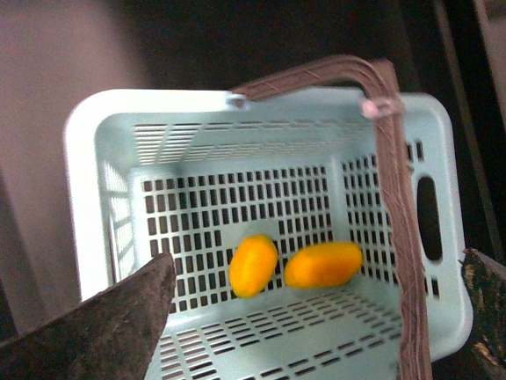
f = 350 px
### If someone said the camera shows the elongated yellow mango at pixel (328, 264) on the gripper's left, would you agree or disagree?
Disagree.

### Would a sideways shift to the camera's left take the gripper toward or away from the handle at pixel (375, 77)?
Away from.

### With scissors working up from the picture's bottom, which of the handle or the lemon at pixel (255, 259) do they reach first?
The lemon.

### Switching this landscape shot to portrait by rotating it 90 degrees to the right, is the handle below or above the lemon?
Below.

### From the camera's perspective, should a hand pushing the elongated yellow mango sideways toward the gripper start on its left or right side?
Right.

